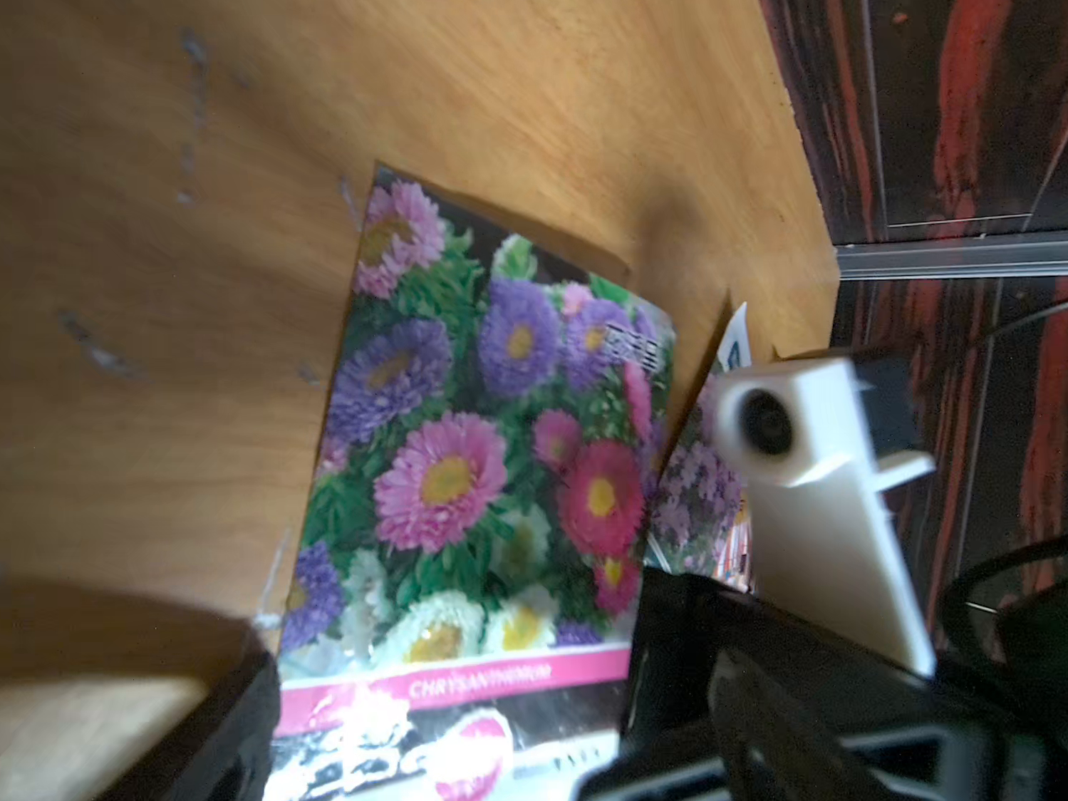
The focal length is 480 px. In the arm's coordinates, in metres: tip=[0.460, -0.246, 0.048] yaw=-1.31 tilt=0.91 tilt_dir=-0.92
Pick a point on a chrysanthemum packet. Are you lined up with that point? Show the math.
Chrysanthemum packet: pixel (473, 452)
Going straight down, the gripper lands at: (386, 613)
Error right in the image ≈ 0.031 m
Error up in the image ≈ 0.030 m
Image right, in the arm's axes = (cos(yaw), sin(yaw)) = (cos(-1.31), sin(-1.31)) = (0.258, -0.966)
Image up, in the arm's axes = (-sin(yaw), cos(yaw)) = (0.966, 0.258)
Move = error right × image right + error up × image up = 0.031 × (0.258, -0.966) + 0.030 × (0.966, 0.258) = (0.037, -0.022) m
New position = tip + move = (0.460, -0.246) + (0.037, -0.022) = (0.497, -0.268) m
Length of the move = √(0.037² + (-0.022)²) = 0.043 m
Lined up (within 0.02 m)? 0.043 ≥ 0.02, so no
